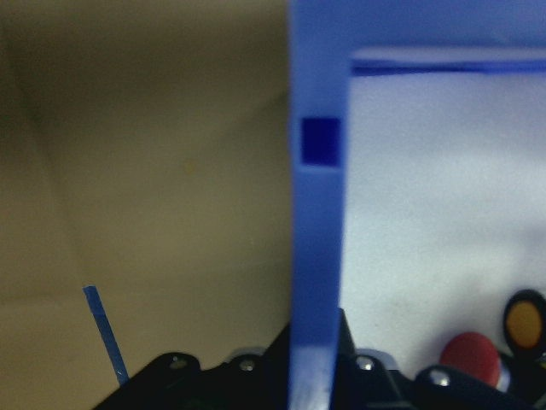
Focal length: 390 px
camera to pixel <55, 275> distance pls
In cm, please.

27.7 cm.

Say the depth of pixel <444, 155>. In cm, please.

18.8 cm.

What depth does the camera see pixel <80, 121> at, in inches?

9.6 in.

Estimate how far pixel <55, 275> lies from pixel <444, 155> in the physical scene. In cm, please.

26.2 cm.

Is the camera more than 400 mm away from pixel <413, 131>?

No.

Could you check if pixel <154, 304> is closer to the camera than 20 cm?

No.

